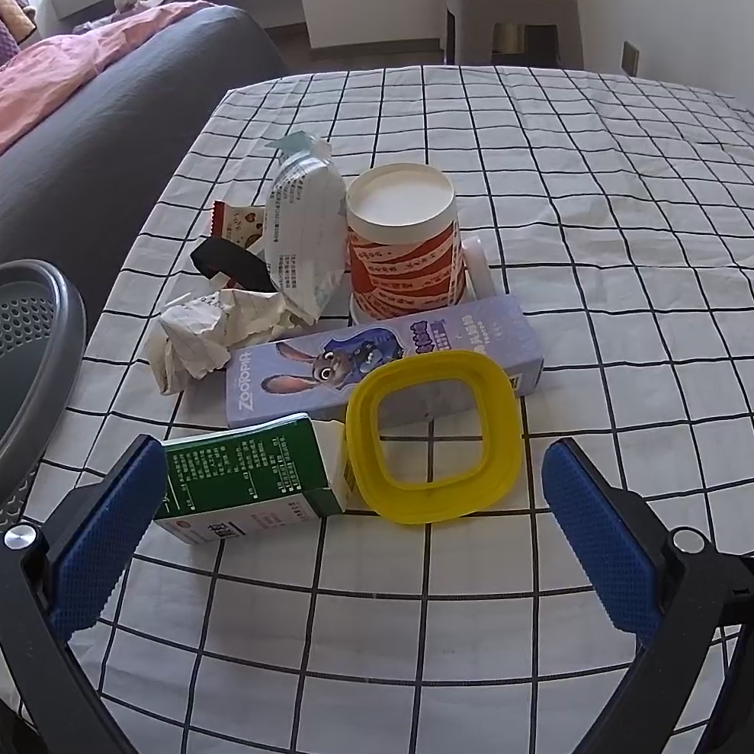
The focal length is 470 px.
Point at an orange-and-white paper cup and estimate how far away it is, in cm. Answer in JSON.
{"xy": [403, 234], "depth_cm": 20.7}
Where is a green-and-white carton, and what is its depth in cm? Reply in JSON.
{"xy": [242, 482], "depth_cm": 17.0}
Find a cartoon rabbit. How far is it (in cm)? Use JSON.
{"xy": [344, 361], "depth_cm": 21.8}
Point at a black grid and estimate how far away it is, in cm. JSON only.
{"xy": [738, 364], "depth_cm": 21.0}
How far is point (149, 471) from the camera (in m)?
0.097
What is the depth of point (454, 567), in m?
0.174
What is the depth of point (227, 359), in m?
0.224
